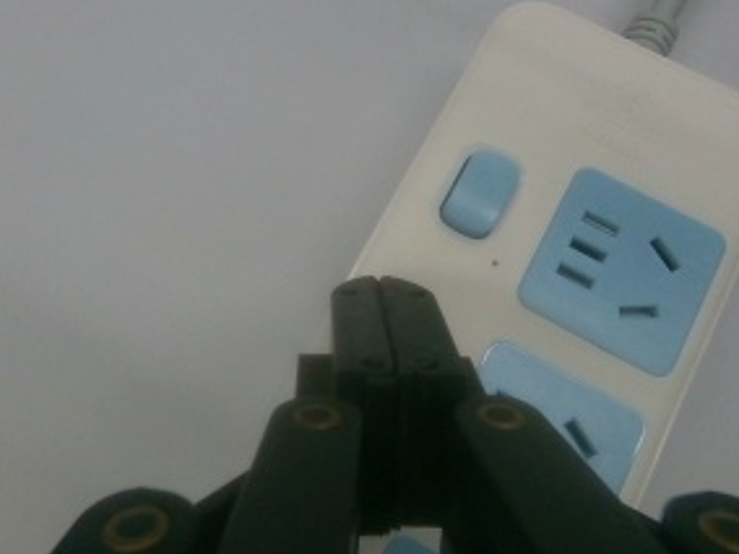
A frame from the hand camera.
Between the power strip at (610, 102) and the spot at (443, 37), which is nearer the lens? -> The nearer one is the power strip at (610, 102).
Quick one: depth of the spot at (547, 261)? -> 12.0 centimeters.
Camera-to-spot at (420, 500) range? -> I'd estimate 8.0 centimeters.
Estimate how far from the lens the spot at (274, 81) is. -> Estimated at 15.7 centimeters.
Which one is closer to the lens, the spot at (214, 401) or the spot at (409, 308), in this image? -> Looks like the spot at (409, 308).
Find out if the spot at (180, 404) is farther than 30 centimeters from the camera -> no
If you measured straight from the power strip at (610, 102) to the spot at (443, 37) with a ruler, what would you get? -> 5.5 centimeters or so.
